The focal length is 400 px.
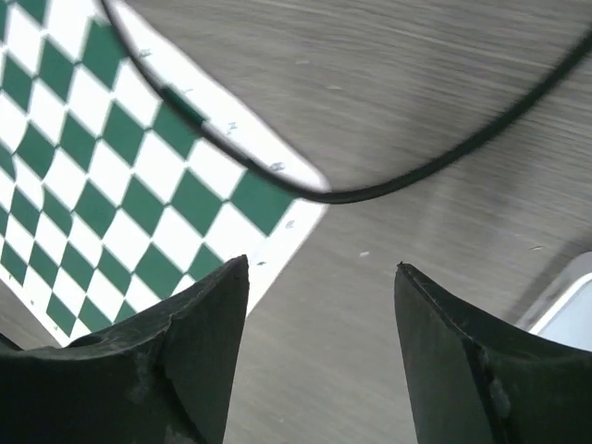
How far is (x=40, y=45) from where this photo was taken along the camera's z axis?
30.6 cm

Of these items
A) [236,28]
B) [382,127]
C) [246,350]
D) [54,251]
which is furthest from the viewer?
[54,251]

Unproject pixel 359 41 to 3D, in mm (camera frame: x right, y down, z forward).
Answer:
(31, -89, 194)

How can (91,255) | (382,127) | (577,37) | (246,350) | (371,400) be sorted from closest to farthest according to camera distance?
(577,37)
(382,127)
(371,400)
(246,350)
(91,255)

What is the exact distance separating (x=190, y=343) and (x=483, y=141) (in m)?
0.152

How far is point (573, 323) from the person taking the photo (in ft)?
0.541

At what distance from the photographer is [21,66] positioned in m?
0.324

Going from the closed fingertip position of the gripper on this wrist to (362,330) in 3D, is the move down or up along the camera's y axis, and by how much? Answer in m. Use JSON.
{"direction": "down", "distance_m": 0.049}

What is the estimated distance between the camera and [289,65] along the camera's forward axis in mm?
216

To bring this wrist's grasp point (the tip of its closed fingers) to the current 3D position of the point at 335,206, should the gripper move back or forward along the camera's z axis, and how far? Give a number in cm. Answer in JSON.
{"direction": "forward", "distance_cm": 7.7}

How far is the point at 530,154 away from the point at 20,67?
1.194ft

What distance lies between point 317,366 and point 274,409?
0.062 metres

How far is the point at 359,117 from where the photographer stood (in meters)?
0.205

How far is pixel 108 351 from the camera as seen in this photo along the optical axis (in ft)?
0.213

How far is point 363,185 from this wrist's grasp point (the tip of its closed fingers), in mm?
80

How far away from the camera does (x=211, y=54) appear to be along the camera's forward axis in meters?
0.238

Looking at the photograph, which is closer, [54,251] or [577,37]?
[577,37]

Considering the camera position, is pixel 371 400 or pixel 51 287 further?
pixel 51 287

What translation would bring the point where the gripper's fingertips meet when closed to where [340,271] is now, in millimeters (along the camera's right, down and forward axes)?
(19, 12, 88)

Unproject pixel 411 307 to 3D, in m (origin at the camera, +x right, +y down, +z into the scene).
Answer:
(0.034, 0.025, 0.116)

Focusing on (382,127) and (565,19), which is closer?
(565,19)

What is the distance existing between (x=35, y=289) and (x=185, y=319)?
0.405 meters

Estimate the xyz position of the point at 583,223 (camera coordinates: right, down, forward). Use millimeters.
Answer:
(128, 1, 168)

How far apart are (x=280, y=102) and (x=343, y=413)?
0.676 feet

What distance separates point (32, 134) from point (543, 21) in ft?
1.206

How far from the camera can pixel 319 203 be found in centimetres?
23.0

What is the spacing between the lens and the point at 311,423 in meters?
0.285
